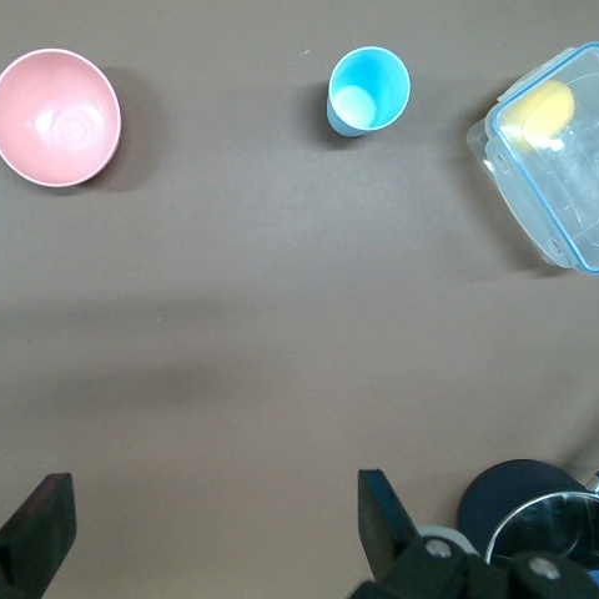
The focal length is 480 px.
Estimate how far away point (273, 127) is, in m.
0.538
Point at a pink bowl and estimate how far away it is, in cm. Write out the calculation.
Position in the image: (54, 119)
Opposite edges: (54, 49), (54, 187)
Size in pixels = 187 - 49 = 138 px
Physical size ≈ 13.7 cm
Depth = focal length · physical size / size in pixels = 480 · 13.7 / 138 = 47.7 cm
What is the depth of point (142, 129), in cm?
53.9
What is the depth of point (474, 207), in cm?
54.7
